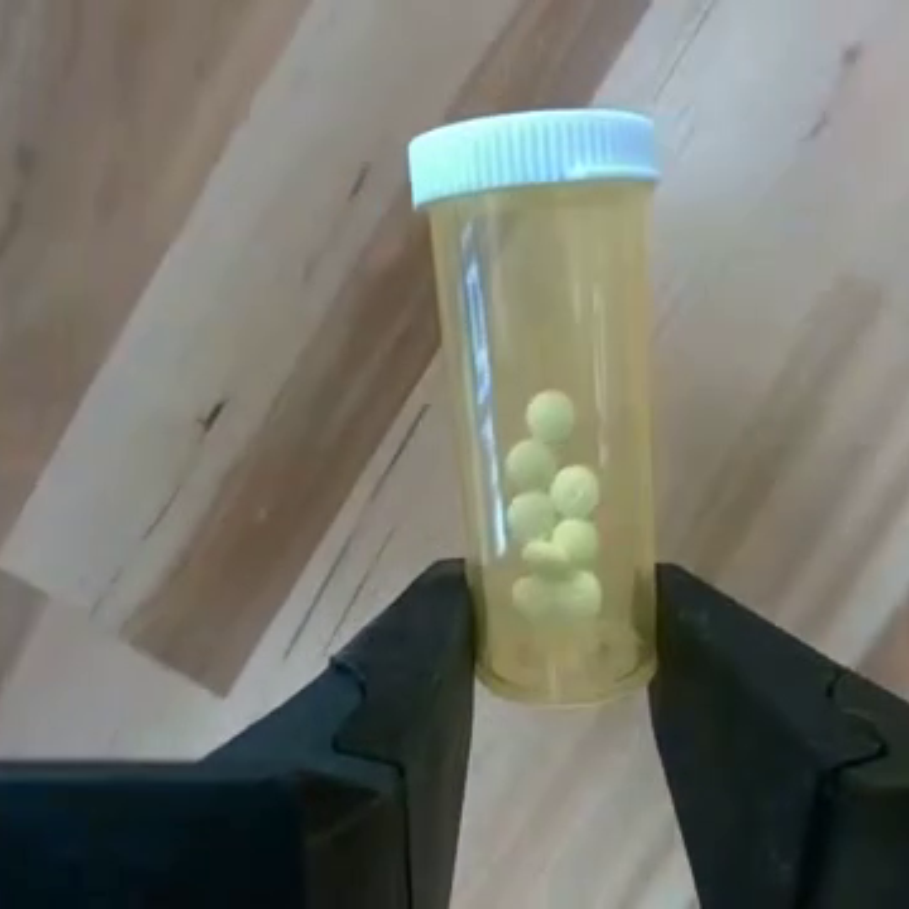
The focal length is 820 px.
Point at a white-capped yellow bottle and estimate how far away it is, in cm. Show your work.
Pixel: (534, 180)
Edges: (527, 115), (596, 699)
Apparent span = √((596 - 527)² + (699 - 115)²) = 588 px
Physical span ≈ 6.5 cm
Distance = focal length · physical span / apparent span = 820 · 6.5 / 588 = 9.1 cm
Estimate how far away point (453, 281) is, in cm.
9.2
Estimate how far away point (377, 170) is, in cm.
12.9
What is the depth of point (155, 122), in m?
0.128
